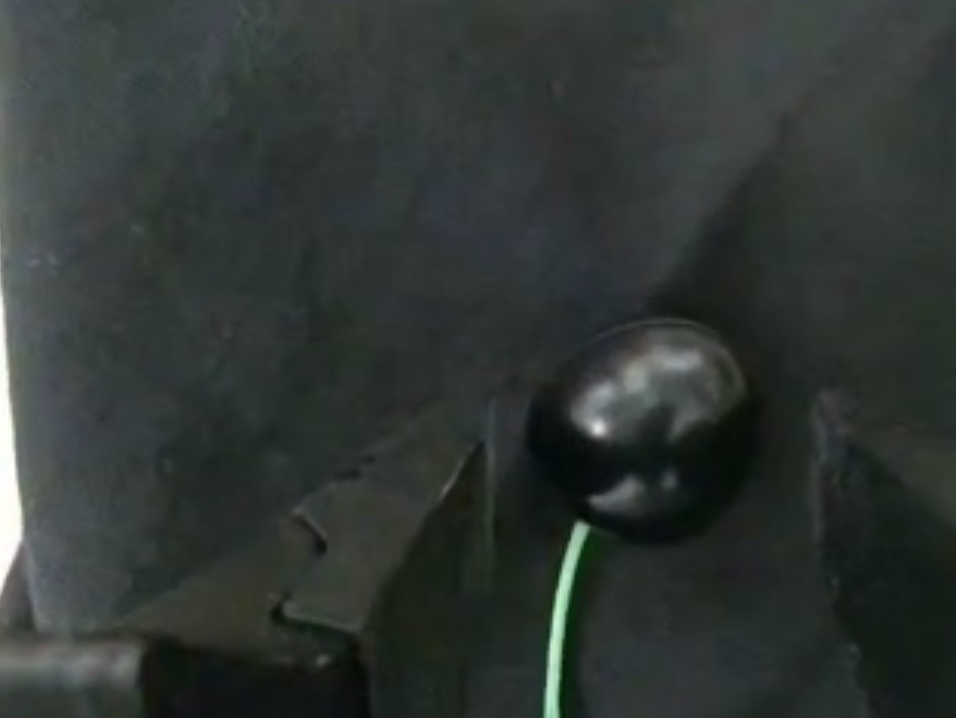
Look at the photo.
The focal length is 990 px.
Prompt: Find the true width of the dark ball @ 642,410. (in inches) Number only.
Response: 0.9

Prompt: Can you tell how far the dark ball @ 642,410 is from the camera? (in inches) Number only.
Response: 4.1

